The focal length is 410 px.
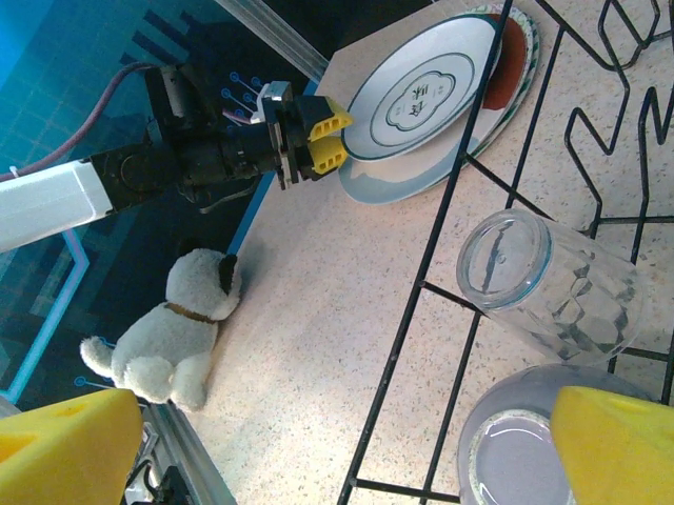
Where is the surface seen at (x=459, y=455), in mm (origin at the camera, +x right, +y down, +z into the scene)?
(62, 101, 208)

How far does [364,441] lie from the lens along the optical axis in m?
0.211

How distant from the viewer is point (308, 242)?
1.883 feet

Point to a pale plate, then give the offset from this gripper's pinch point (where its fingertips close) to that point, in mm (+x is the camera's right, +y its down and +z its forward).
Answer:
(390, 182), offset (56, -117, 368)

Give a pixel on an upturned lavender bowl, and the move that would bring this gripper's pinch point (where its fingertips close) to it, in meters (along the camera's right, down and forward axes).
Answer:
(527, 458), offset (0.080, 0.052, 0.083)

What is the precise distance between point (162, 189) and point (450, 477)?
1.211ft

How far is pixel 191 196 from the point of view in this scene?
452mm

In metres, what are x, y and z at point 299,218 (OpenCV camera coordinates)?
(-0.059, -0.058, 0.624)

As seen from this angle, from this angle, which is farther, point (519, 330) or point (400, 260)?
point (400, 260)

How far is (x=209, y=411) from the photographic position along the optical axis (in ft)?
1.922

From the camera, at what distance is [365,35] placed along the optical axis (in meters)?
0.725

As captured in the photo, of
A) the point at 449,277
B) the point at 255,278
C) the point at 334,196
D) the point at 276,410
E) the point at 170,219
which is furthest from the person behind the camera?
the point at 170,219

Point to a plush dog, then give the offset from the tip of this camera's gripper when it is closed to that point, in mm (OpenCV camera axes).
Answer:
[174,327], offset (-238, 68, 499)

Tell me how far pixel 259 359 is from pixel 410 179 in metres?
0.301

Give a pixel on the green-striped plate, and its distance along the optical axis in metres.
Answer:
(421, 88), 0.477 metres

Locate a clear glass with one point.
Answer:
[548,274]

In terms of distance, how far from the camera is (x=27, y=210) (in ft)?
1.218

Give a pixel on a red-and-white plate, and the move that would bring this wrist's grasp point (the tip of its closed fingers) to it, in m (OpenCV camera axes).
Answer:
[513,47], offset (0.169, -0.238, 0.304)

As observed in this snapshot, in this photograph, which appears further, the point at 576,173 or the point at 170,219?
the point at 170,219

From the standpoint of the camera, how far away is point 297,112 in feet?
1.491

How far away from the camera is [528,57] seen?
0.379m

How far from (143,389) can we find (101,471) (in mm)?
549

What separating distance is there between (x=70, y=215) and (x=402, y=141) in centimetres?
34.4
